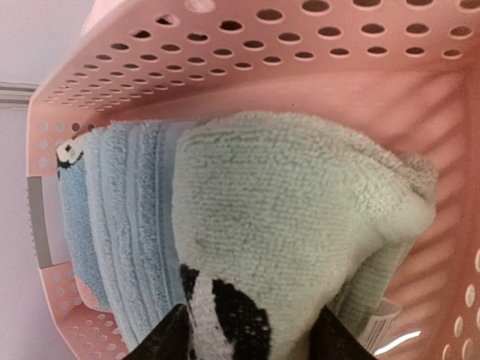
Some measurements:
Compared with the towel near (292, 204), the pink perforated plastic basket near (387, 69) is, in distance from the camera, farther.
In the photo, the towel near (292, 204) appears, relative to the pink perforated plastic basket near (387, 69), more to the left.
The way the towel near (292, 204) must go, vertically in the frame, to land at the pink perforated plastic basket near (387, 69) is up.
